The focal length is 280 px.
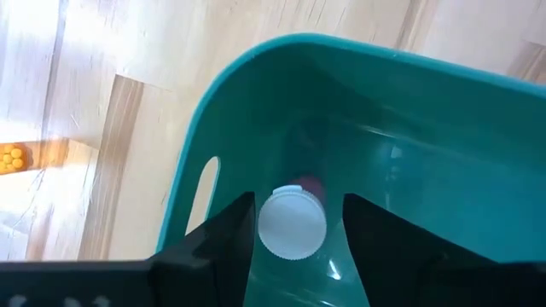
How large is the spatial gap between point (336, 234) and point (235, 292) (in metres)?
0.100

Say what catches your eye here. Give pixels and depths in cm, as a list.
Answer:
- white-capped bottle (291, 223): 10.3 cm

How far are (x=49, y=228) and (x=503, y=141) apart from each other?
0.957 ft

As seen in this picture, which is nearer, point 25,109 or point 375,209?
point 375,209

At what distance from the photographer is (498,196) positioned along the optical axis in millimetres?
145

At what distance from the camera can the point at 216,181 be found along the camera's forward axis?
0.380 feet

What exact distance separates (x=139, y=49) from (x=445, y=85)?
17.1cm

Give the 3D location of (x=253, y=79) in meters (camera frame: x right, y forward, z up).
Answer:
(-0.007, 0.096, 0.026)

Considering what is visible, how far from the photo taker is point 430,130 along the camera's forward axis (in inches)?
5.65

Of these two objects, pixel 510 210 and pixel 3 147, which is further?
pixel 3 147

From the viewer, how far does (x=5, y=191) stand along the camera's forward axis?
206 millimetres

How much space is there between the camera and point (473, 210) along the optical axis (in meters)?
0.148

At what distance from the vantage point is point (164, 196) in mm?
183

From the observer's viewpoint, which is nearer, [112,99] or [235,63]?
[235,63]

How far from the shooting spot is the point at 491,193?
0.478 feet

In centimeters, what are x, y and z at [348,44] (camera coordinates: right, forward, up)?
(2.0, 7.6, 3.1)

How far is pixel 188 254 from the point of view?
0.060 m

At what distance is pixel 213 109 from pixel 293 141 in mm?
78
